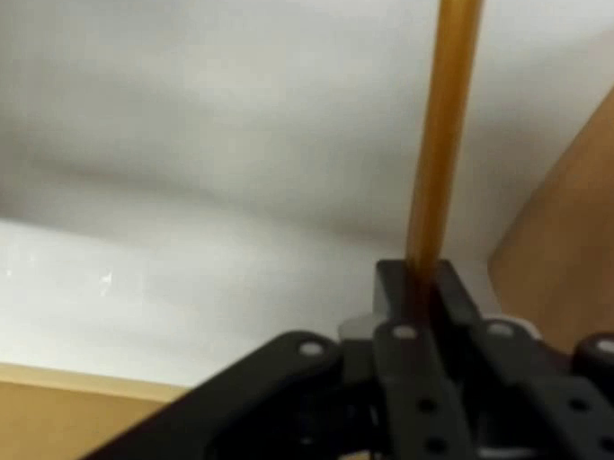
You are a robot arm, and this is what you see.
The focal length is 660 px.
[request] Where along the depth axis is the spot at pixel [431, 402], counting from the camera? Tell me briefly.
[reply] In camera coordinates, the spot at pixel [431, 402] has a depth of 0.098 m.
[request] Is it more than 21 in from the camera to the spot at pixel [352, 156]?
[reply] No.
